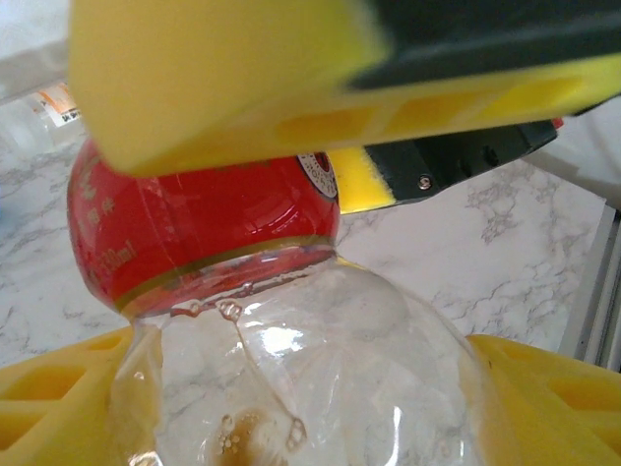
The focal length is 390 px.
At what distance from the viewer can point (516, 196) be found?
479 mm

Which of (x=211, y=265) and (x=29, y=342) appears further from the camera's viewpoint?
(x=29, y=342)

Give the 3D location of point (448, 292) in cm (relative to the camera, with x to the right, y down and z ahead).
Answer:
(13.5, 5.9, 37.7)

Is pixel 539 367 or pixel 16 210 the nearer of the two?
pixel 539 367

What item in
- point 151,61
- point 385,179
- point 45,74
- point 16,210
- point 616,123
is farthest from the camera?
point 45,74

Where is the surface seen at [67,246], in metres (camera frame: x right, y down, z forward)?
(-0.234, 0.013, 0.368)

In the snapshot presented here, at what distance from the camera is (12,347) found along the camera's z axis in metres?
0.303

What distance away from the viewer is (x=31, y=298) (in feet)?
1.087

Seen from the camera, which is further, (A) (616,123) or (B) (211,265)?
(A) (616,123)

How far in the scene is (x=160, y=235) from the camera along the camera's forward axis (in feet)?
0.235

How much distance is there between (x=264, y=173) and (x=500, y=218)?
43.8 cm

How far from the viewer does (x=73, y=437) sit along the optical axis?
0.060m

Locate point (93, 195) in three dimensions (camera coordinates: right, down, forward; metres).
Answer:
(-0.042, -0.007, 0.075)

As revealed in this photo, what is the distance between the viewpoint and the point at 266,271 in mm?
77

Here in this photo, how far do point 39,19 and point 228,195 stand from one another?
0.598m

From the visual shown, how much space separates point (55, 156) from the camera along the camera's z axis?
0.444 metres

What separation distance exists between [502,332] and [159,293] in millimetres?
358

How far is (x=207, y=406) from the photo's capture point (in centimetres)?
6.7

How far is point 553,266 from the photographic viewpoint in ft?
1.350

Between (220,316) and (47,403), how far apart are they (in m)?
0.031

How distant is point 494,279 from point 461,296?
4.7cm

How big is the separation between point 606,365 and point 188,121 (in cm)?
44.5

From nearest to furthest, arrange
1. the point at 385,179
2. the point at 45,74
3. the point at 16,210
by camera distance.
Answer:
the point at 385,179
the point at 16,210
the point at 45,74
